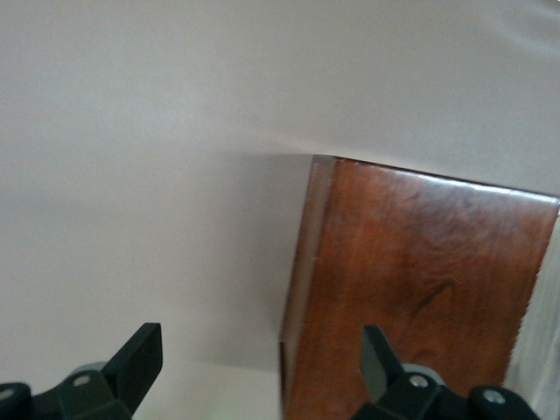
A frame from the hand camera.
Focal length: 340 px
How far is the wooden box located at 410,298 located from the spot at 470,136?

33.3 centimetres.

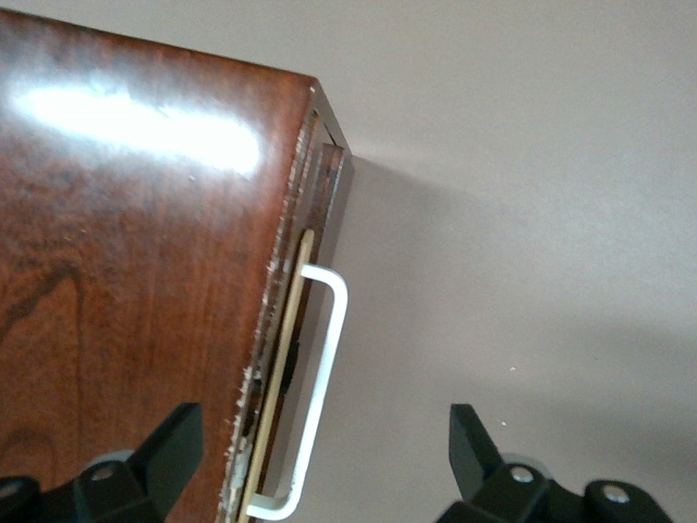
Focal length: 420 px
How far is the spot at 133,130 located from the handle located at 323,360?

16.0 centimetres.

